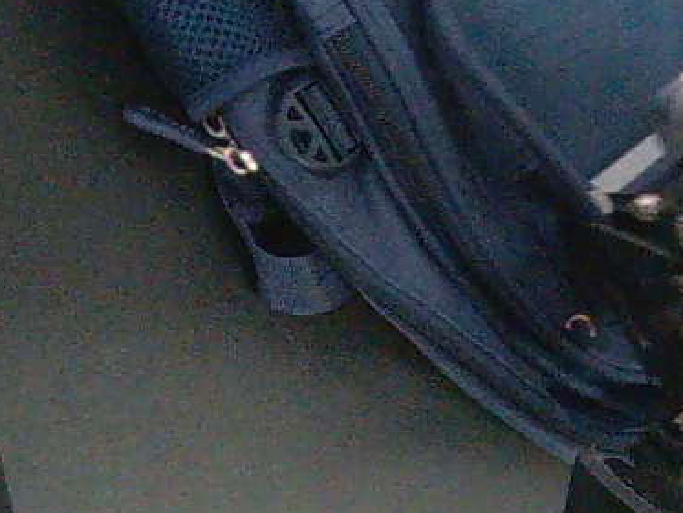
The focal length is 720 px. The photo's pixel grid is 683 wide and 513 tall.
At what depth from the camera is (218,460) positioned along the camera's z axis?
0.750ft

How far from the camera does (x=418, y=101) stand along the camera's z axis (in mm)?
225

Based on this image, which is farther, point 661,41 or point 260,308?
point 661,41

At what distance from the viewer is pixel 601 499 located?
8.8cm

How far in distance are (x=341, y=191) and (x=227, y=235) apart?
0.054m

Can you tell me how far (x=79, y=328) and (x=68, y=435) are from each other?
0.031 meters

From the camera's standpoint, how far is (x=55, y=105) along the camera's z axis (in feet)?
0.714

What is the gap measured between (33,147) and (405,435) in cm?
16.8

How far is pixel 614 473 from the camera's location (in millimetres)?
87

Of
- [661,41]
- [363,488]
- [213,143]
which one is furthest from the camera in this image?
[661,41]

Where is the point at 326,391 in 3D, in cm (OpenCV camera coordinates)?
(-0.6, 4.8, 25.9)

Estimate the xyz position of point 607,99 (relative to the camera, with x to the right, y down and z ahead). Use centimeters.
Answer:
(10.9, -6.5, 30.3)

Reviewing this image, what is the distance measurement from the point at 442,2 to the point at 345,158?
7.2 centimetres

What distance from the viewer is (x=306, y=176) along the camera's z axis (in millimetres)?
205

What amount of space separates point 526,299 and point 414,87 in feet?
0.257

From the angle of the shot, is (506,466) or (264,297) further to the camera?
(506,466)

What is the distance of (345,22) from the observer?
21.4cm

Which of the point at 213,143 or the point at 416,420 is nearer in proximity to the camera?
the point at 213,143

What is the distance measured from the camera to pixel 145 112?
21.7 cm

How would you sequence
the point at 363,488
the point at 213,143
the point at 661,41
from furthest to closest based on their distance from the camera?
the point at 661,41, the point at 363,488, the point at 213,143

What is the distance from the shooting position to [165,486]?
0.709 feet

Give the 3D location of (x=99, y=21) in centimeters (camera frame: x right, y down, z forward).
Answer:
(-8.1, -7.9, 23.3)

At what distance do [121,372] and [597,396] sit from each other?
16.1cm
